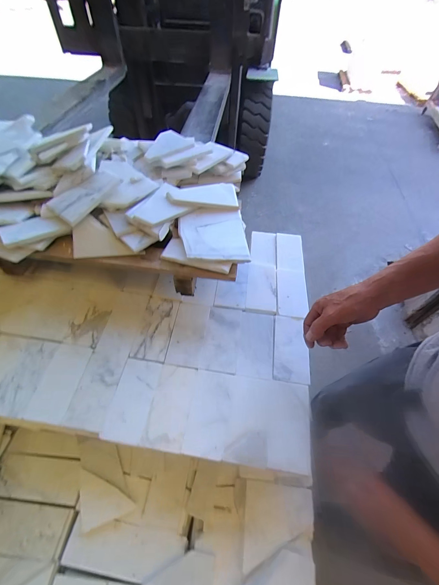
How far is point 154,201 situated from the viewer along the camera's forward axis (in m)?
0.55

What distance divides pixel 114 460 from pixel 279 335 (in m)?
0.47

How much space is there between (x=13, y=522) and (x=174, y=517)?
32.3cm

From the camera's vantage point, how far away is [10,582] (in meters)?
0.47

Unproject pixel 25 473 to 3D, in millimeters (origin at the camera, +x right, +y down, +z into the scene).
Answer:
(-430, 399, 571)

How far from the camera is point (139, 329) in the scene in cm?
58.5

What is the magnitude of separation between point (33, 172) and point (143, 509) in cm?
76.1

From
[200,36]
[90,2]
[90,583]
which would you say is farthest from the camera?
[200,36]

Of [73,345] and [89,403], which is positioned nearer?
[89,403]

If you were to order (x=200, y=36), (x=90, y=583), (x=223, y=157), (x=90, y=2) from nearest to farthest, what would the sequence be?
(x=90, y=583) < (x=223, y=157) < (x=90, y=2) < (x=200, y=36)

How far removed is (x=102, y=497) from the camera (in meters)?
0.54

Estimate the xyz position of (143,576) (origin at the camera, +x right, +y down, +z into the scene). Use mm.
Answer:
(-141, 527, 481)

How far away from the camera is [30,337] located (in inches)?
22.50

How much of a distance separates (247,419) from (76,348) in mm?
389

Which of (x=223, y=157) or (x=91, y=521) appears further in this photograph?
(x=223, y=157)

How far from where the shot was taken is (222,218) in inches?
22.18

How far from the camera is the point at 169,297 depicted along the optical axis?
2.068 ft

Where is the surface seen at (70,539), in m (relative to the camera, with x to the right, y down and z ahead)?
(-0.297, 0.492, 0.514)

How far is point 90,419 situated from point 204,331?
272 millimetres

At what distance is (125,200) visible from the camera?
0.54m

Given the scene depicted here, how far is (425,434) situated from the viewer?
0.36 metres

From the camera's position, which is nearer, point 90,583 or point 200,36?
point 90,583

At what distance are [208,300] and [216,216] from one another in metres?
0.20
